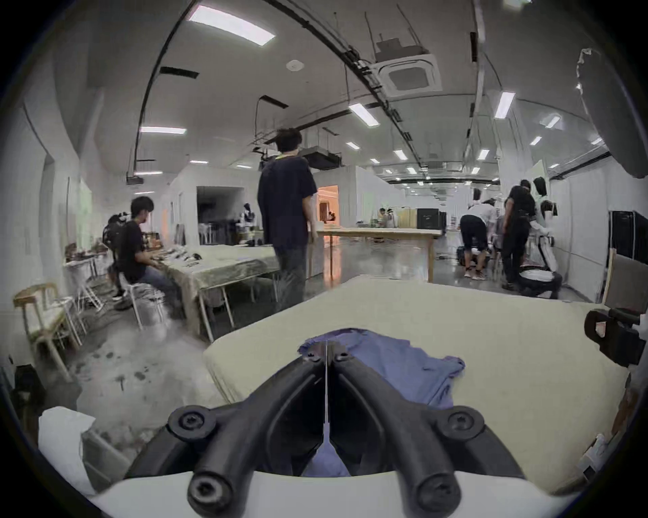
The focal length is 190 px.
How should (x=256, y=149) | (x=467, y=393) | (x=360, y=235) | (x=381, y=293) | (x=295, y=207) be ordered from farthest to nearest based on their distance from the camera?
(x=256, y=149) → (x=360, y=235) → (x=295, y=207) → (x=381, y=293) → (x=467, y=393)

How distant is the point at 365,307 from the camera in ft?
2.877

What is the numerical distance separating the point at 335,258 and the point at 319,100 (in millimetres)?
4603

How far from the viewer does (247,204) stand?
222.07 inches

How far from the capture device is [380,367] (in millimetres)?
449

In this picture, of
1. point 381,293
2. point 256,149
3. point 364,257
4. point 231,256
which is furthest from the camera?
point 256,149

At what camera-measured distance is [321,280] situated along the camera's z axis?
9.178ft

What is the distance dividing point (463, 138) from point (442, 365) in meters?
8.594

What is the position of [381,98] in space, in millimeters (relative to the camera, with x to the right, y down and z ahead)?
(1335, -3763, 3315)

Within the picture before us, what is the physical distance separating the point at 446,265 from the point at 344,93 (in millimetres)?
4874

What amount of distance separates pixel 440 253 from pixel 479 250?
2113 millimetres

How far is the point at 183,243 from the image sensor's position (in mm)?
5248

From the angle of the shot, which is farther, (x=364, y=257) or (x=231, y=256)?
(x=364, y=257)

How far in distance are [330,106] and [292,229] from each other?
5075mm

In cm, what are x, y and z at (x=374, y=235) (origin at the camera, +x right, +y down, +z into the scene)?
(54.3, -26.6, 203.9)

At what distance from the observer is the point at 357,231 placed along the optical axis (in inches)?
84.84

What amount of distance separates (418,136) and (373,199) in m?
3.411

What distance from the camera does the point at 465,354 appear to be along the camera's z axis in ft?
1.454

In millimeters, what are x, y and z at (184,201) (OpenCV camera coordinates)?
(-4583, -1900, 5050)

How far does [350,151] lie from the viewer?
729.6 centimetres

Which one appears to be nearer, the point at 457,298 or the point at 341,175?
the point at 457,298

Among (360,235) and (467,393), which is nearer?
(467,393)

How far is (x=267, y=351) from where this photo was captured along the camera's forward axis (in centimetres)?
55.5
